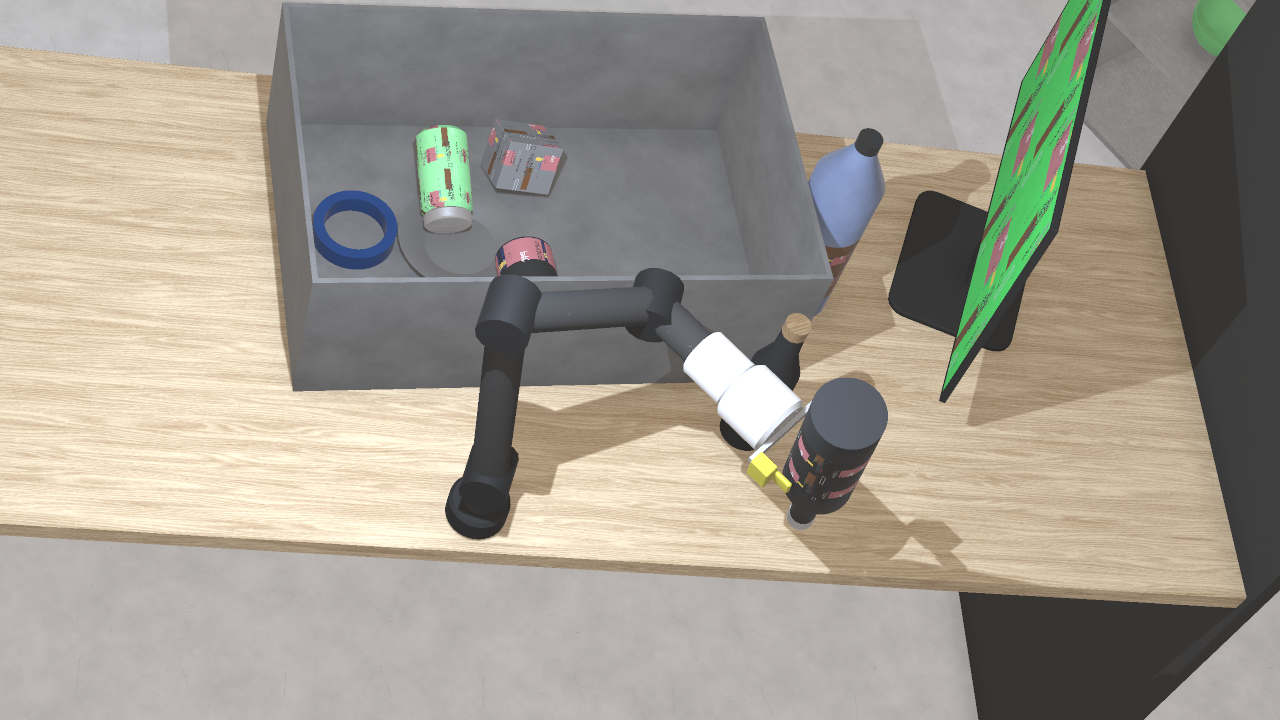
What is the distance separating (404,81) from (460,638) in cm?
100.0

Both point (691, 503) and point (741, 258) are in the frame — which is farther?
point (741, 258)

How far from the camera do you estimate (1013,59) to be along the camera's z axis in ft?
13.870

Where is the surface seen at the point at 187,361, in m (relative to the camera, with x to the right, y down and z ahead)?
(-0.522, 0.002, 2.424)

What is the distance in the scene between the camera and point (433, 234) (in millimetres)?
2596

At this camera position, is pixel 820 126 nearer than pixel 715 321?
No

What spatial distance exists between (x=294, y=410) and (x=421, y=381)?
15.2cm

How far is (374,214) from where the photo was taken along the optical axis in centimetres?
258.6

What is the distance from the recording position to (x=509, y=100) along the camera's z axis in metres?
2.678

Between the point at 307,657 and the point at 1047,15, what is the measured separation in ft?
6.931

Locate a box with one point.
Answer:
(521, 157)

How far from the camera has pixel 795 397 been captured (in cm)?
217.7

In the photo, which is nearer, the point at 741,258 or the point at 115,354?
the point at 115,354

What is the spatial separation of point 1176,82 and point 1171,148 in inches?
44.00

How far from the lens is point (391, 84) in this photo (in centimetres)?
261.2

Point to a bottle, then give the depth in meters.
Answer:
[833, 448], 2.029 meters

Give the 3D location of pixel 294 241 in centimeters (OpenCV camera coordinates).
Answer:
(-39.4, -13.5, 239.6)

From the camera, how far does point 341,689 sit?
315.1 centimetres

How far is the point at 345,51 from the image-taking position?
2.545 meters
